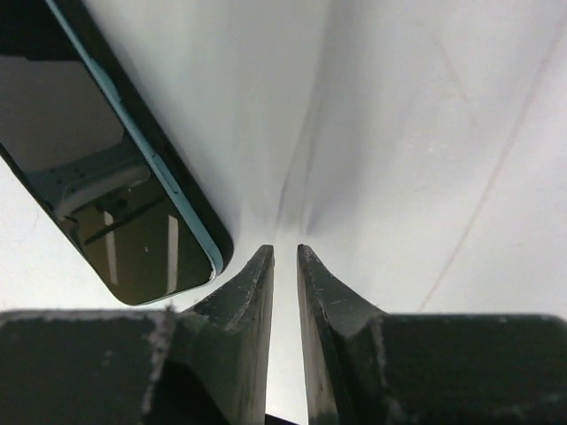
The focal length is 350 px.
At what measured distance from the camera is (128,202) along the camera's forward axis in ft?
0.52

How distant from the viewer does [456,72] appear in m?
0.13

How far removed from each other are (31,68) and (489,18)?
0.17m

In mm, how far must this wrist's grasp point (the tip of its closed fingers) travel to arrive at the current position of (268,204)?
26

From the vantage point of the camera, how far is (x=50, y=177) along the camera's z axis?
0.536 ft

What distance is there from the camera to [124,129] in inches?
5.77

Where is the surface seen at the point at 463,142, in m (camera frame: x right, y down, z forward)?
(0.068, -0.026, 0.136)

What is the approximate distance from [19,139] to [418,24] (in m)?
0.17

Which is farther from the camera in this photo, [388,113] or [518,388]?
[388,113]

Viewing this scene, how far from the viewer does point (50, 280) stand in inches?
8.27

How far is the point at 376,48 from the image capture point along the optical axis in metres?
0.13

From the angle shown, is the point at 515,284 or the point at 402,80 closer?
the point at 402,80

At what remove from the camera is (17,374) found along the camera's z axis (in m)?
0.03

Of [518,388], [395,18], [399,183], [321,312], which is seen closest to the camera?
[518,388]

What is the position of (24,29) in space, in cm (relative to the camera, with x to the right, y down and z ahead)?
(-10.1, -7.0, 13.8)

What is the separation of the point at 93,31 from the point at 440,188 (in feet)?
0.50

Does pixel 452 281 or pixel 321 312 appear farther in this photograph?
pixel 452 281

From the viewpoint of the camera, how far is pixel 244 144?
6.11 inches

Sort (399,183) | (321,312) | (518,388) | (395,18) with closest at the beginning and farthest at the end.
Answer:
(518,388) → (321,312) → (395,18) → (399,183)

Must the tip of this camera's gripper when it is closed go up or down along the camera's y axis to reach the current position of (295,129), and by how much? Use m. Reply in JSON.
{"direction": "up", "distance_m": 0.051}

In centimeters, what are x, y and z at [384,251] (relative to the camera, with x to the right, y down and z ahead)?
(4.4, 1.8, 16.1)

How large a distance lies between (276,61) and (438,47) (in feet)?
0.19

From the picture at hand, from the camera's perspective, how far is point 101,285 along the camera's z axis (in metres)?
0.20

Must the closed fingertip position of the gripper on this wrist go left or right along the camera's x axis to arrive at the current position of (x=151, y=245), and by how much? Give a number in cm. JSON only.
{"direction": "left", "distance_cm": 6.2}

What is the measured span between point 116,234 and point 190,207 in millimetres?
41

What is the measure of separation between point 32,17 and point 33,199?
0.308ft

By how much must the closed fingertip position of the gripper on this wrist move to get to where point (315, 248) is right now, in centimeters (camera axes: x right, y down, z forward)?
(1.5, 0.1, 1.8)
